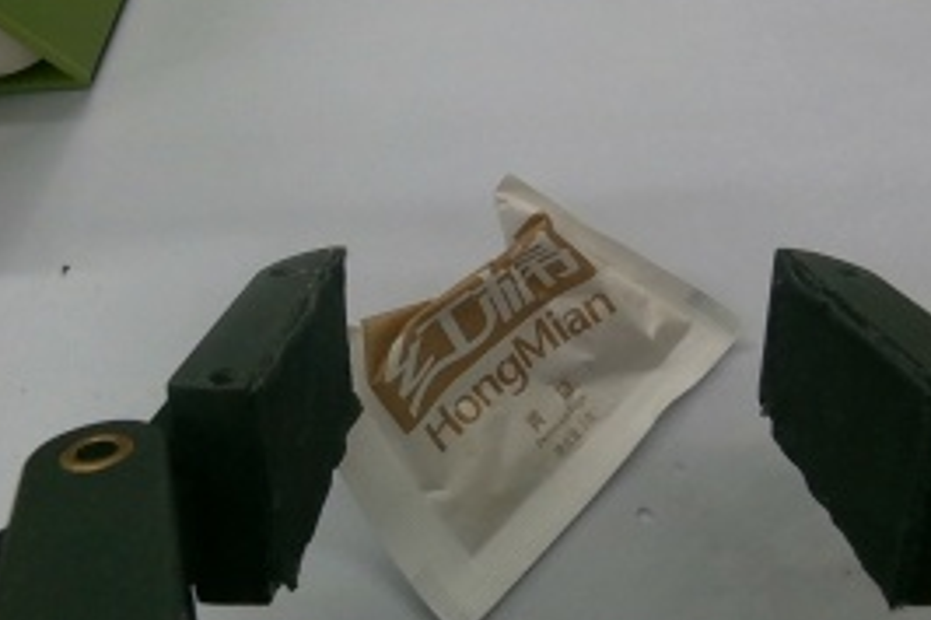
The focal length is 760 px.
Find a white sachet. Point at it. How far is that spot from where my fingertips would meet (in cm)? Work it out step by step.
Where the fingertips would meet: pixel (555, 299), depth ≈ 11.2 cm
White sachet: pixel (526, 397), depth ≈ 12.5 cm
Forward = object depth - fingertip depth = 12.5 - 11.2 = 1.3 cm
Right of the fingertips ≈ -0.4 cm
Down from the fingertips ≈ 1.7 cm
Total distance = sqrt(forward^2 + right^2 + down^2) = sqrt(1.3^2 + (-0.4)^2 + 1.7^2) = 2.2 cm
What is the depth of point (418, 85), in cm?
18.2
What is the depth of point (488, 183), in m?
0.162
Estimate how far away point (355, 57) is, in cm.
19.0
